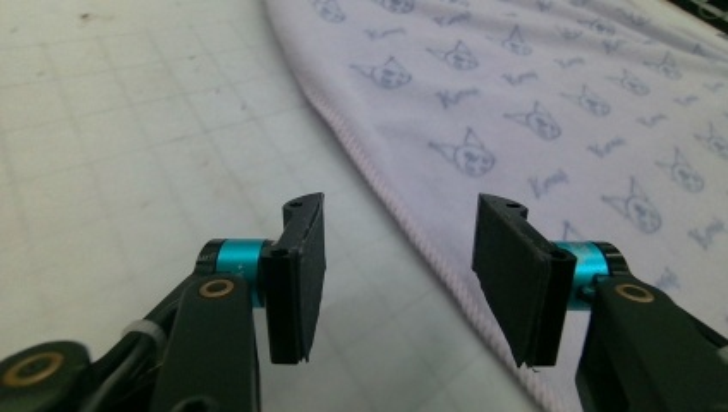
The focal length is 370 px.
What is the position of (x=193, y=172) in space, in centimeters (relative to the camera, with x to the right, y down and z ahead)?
(-6.0, -1.2, 13.1)

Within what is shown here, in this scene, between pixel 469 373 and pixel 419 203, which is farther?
pixel 419 203

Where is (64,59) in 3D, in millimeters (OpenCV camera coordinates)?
(-122, -60, 150)

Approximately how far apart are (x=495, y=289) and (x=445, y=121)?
10.9cm

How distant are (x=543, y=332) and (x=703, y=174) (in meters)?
0.20

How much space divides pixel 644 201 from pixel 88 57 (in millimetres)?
253

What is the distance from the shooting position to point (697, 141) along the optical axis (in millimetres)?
213

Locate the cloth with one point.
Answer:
[558,103]

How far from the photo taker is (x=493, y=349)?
11.5 cm

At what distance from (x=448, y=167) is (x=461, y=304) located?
6.2cm

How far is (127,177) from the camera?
4.87 inches

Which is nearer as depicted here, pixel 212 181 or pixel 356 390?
pixel 356 390

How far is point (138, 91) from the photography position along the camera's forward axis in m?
0.15

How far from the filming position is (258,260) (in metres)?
0.08

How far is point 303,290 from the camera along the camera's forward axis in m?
0.07

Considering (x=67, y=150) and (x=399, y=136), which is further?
(x=399, y=136)

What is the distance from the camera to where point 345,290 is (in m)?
0.12

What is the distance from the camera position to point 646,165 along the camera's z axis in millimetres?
188
